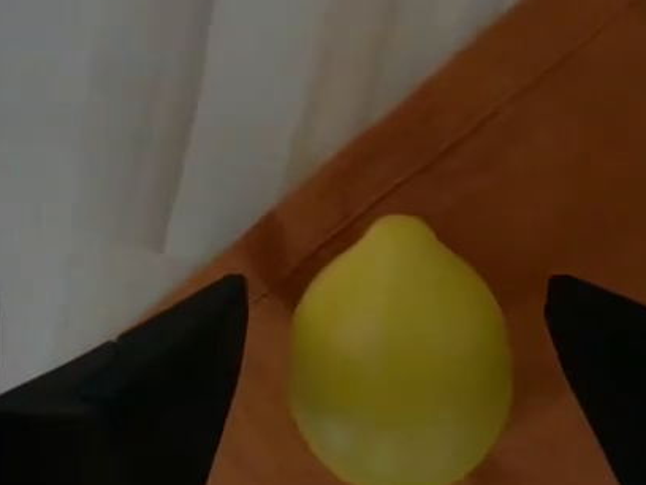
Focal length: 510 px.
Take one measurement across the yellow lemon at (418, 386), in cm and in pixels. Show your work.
Physical size ≈ 4.4 cm
Opposite edges: (313, 280), (485, 453)
Size in the image = √((485 - 313)² + (453 - 280)²) = 244 px
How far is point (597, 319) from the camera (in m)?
0.088
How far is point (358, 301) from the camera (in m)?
0.085
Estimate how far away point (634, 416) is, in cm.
7.9
